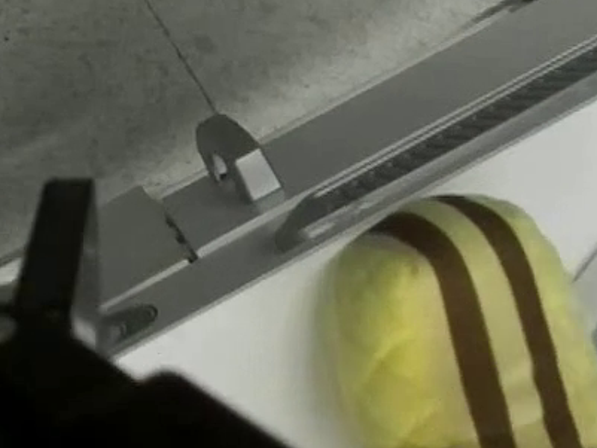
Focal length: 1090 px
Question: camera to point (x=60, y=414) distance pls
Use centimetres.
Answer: Looks like 9.5 centimetres.

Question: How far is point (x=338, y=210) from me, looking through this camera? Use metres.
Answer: 0.304 metres, roughly.

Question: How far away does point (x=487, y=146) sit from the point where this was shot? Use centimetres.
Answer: Approximately 28.3 centimetres.

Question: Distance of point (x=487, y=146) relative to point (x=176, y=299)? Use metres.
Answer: Close to 0.090 metres.

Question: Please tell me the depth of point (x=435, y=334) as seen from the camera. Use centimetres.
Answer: Roughly 25.8 centimetres from the viewpoint.

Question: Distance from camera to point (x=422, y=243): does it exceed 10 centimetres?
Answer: Yes.

